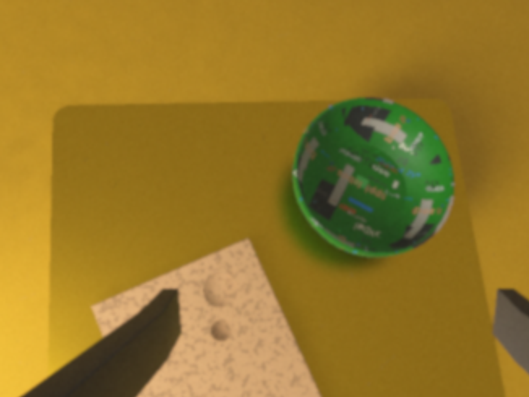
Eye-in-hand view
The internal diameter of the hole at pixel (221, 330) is 18 millimetres.
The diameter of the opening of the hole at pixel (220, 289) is 30 millimetres.
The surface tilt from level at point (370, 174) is 0°.
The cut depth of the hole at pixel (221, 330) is 6 millimetres.
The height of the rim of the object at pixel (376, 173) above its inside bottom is 46 millimetres.
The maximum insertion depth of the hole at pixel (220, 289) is 4 millimetres.
